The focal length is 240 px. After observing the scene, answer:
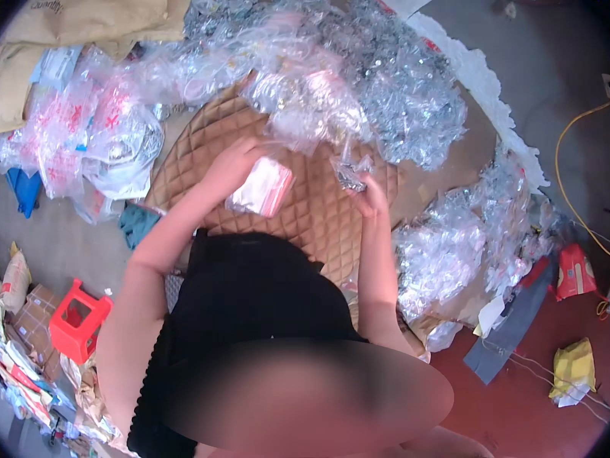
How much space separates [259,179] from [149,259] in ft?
1.080

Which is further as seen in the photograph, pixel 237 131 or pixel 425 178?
pixel 425 178

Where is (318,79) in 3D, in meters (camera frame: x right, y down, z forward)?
(0.035, -0.359, 0.483)

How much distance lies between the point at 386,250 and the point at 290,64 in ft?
1.523

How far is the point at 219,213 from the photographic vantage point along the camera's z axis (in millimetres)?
567

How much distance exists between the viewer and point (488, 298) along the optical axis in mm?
1070

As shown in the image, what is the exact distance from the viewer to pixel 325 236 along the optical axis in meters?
0.682

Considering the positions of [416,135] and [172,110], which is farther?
[416,135]

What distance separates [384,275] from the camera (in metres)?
0.456

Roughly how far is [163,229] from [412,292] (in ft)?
2.624

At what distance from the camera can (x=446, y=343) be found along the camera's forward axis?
130.3 centimetres

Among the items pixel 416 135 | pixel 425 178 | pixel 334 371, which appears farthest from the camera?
pixel 425 178

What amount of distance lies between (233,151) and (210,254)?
19.8cm

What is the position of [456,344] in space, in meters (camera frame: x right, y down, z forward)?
(1.089, 0.815, 1.266)

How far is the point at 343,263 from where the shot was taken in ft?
2.343

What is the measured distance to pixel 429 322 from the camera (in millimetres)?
1253

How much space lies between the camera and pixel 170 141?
0.509 meters

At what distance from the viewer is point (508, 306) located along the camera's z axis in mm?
1054

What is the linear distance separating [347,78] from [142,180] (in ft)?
1.850

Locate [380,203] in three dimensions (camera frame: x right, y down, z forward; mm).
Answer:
(151, -52, 450)

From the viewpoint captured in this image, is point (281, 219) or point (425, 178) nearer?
point (281, 219)

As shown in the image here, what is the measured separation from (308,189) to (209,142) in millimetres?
292

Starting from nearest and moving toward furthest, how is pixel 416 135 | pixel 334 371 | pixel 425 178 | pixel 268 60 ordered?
pixel 334 371 → pixel 268 60 → pixel 416 135 → pixel 425 178
